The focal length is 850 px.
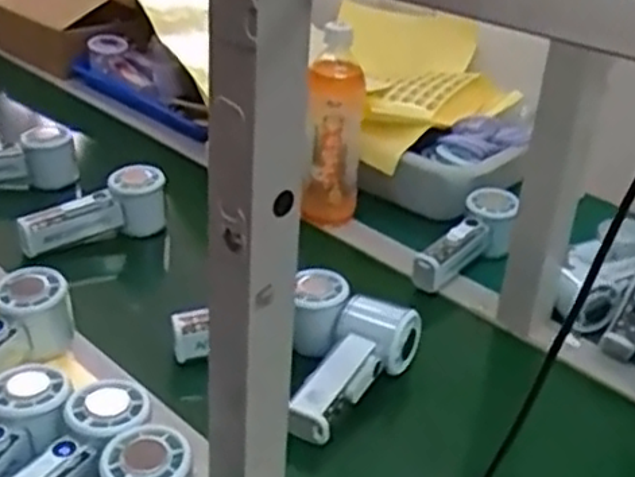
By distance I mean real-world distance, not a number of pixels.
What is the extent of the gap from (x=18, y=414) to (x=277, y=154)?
28.5 cm

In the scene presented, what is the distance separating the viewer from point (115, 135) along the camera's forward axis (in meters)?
1.38

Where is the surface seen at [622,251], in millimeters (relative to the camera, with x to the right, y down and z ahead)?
(314, 13, 866)

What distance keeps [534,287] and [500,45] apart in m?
0.47

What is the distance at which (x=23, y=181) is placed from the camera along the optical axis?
3.427ft

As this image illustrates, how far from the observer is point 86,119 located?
1.39 m

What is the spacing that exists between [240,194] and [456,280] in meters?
0.47

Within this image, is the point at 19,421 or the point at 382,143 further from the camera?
the point at 382,143

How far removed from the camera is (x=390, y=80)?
1.12 meters

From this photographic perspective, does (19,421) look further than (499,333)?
No

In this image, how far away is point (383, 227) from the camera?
1014 mm

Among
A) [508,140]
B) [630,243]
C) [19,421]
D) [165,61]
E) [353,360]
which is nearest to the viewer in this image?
[19,421]

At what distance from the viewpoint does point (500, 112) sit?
1061 millimetres

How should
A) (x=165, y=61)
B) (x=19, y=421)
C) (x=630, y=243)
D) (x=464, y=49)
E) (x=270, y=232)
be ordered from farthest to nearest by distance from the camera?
(x=165, y=61), (x=464, y=49), (x=630, y=243), (x=19, y=421), (x=270, y=232)

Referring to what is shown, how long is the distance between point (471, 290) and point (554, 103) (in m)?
0.25

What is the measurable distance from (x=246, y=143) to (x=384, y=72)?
0.71m

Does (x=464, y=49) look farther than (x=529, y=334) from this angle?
Yes

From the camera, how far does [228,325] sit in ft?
1.70

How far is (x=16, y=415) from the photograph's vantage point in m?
0.59

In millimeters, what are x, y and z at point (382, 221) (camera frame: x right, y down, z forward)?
(77, -20, 1008)

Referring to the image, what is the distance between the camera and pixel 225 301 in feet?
1.66

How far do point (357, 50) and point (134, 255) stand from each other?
382 millimetres

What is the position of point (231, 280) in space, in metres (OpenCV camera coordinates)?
(-0.050, 0.025, 0.494)
